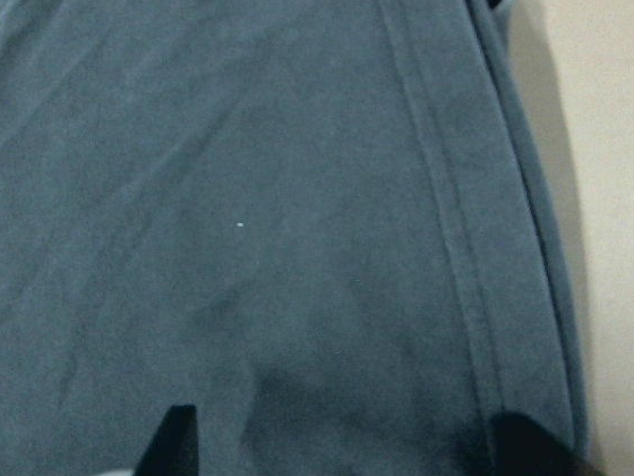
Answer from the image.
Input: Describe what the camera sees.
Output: A dark blue-grey cloth covers most of the view, with a line of stitching running along its right edge. A pale beige surface shows on the right, and dark, blurry shapes that look like gripper fingertips poke in at the bottom. There is also a tiny light speck on the cloth.
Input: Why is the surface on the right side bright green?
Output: It isn't green; it's pale beige.
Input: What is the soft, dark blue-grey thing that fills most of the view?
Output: A piece of fabric
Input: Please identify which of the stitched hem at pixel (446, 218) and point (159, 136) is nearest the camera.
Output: the stitched hem at pixel (446, 218)
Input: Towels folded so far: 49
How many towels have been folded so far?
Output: 49 towels
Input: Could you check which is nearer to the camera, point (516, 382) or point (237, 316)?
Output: point (516, 382)
